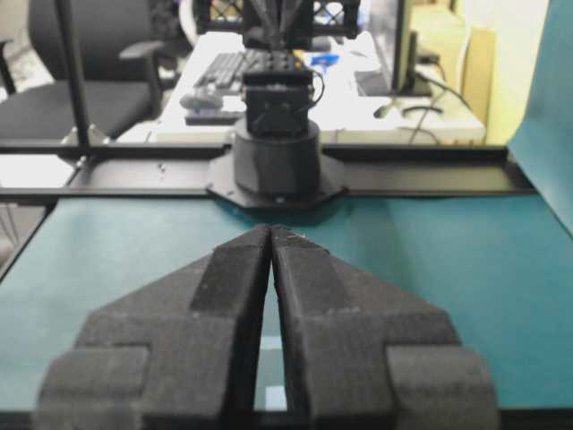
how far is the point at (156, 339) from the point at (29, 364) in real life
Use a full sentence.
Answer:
The estimated distance from the point at (156, 339) to the point at (29, 364) is 17.4 inches.
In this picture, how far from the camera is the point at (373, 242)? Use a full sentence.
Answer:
Seen from the camera, the point at (373, 242) lies at a depth of 24.4 inches.
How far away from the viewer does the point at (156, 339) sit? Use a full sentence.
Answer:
From where the picture was taken, the point at (156, 339) is about 3.2 inches away.
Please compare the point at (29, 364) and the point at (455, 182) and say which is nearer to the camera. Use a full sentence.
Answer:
In the comparison between the point at (29, 364) and the point at (455, 182), the closer to the camera is the point at (29, 364).
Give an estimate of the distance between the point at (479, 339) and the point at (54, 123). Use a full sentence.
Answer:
The straight-line distance between the point at (479, 339) and the point at (54, 123) is 60.6 inches.
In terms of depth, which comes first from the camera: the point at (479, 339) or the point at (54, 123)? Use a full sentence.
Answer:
Of the point at (479, 339) and the point at (54, 123), nearest the camera position is the point at (479, 339).
